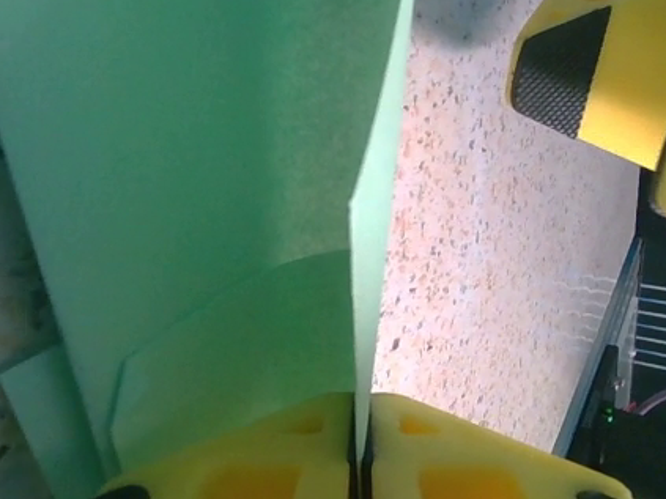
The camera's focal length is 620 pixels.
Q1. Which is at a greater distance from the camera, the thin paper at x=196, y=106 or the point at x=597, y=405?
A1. I think the point at x=597, y=405.

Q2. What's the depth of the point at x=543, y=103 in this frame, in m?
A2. Estimated at 0.129 meters.

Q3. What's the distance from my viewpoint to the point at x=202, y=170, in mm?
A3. Roughly 82 millimeters from the viewpoint.

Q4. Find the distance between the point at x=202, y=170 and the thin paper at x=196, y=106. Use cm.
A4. About 0.9 centimeters.

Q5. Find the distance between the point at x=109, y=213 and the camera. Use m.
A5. 0.074 meters.

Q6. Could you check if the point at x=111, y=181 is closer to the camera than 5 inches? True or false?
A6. True.

